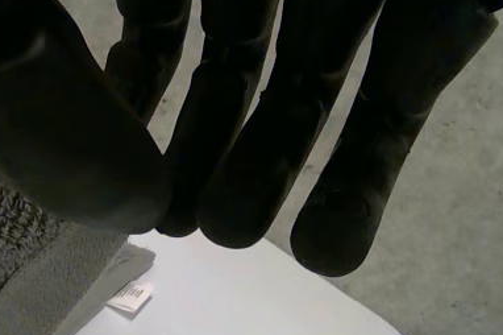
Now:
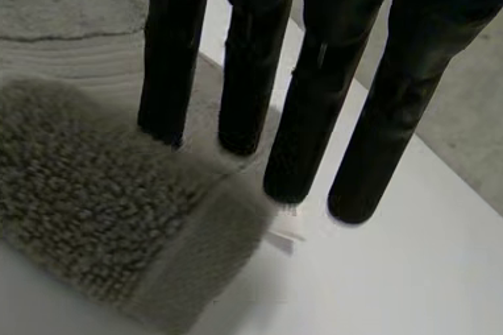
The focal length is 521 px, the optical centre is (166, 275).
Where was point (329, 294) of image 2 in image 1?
out of view
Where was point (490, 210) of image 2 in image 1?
[360, 309]
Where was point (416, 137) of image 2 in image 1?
[288, 256]
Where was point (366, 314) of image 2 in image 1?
out of view
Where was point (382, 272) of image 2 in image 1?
out of view
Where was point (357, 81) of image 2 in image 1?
hidden
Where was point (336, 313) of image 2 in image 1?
out of view
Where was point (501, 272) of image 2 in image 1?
out of view
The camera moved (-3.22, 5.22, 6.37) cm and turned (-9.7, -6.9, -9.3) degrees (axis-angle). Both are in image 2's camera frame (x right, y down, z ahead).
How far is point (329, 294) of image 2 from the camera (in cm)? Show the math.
Same point in image 1: out of view, so can't triangulate
Depth ~ 22.6 cm
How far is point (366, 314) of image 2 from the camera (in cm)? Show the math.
Same point in image 1: out of view, so can't triangulate
Depth ~ 23.5 cm
